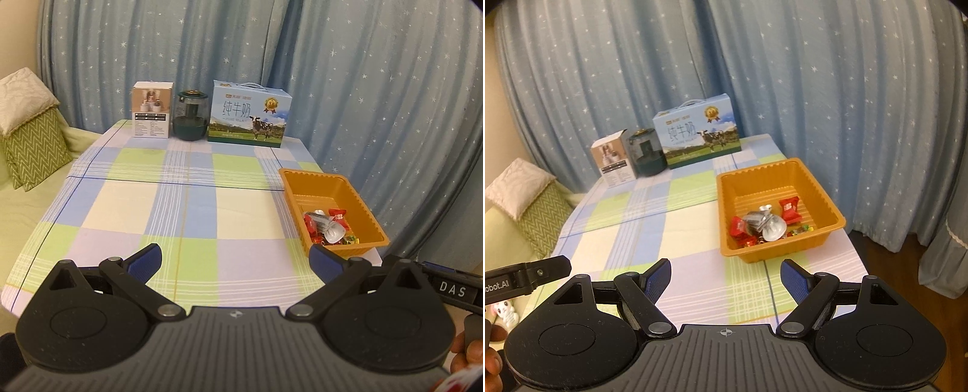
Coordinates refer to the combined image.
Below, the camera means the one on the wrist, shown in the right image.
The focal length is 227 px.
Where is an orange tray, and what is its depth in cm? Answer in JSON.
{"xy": [832, 208], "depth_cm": 37.4}
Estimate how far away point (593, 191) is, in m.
0.838
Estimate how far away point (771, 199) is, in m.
0.538
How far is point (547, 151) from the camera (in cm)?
122.4
